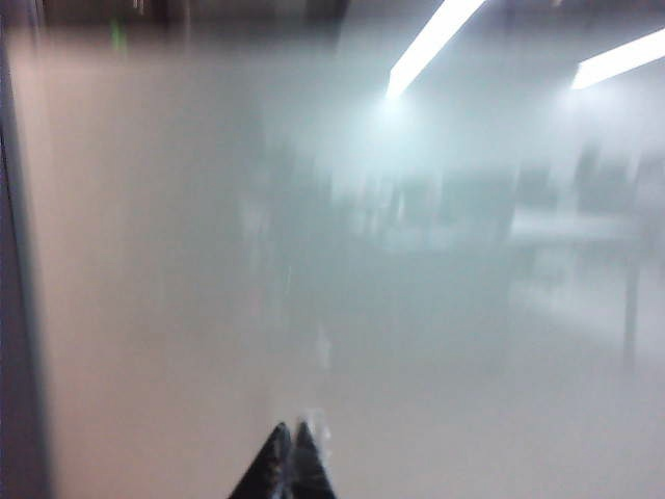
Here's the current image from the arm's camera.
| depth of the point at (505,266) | 39 cm |
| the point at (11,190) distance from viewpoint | 36 cm |
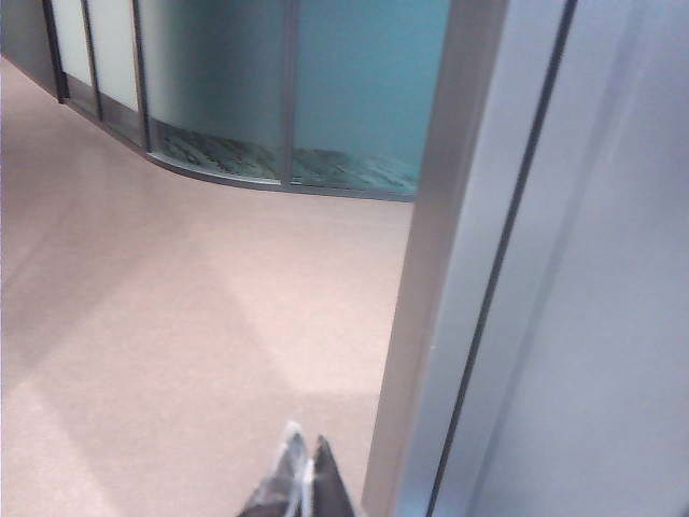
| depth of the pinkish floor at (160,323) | 150 cm |
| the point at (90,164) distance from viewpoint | 255 cm |
